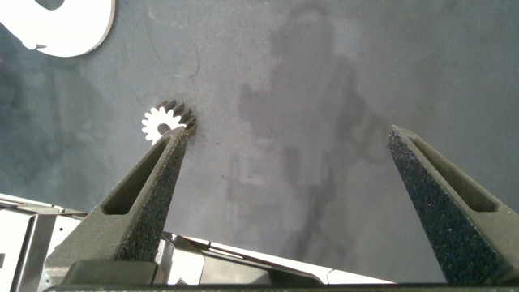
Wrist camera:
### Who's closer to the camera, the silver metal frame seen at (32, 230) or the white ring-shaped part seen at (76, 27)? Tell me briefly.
Closer: the white ring-shaped part

